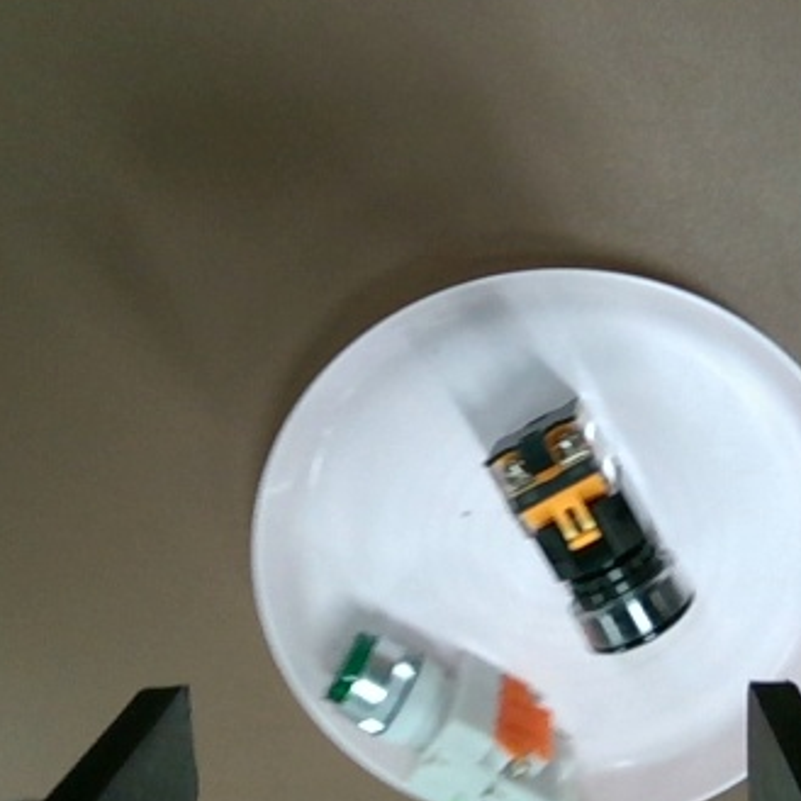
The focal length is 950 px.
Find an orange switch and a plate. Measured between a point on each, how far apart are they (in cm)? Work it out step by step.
Orange switch: at (587, 524), depth ≈ 25.7 cm
Plate: at (780, 415), depth ≈ 28.1 cm
Difference across the image ≈ 6.5 cm
Depth difference = 28.1 − 25.7 = 2.4 cm
Total distance = √(difference across the image² + depth difference²) = √(6.5² + 2.4²) = 6.9 cm
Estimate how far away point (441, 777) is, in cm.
28.3
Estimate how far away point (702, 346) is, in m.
0.277
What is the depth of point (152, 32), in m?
0.264
